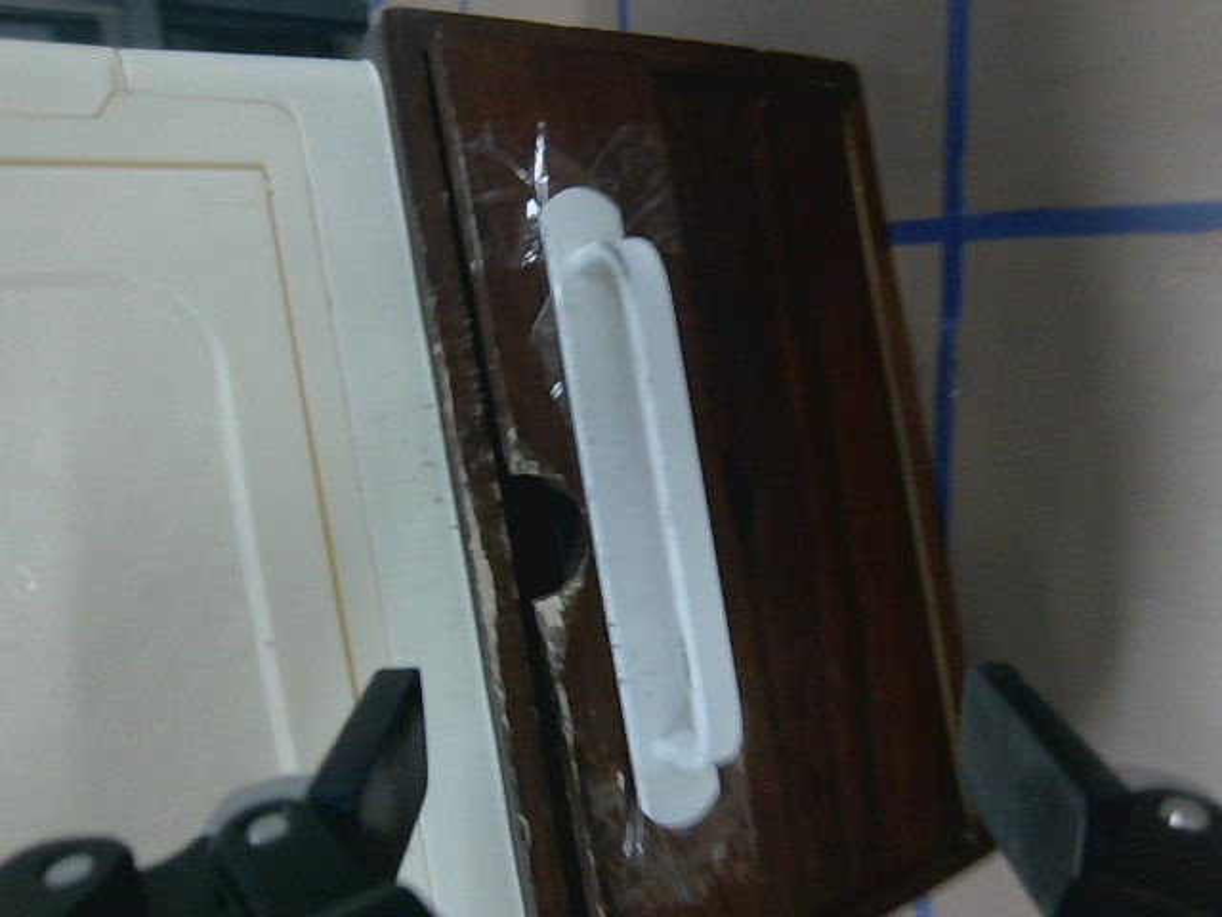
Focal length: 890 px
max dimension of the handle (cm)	20
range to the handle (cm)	28
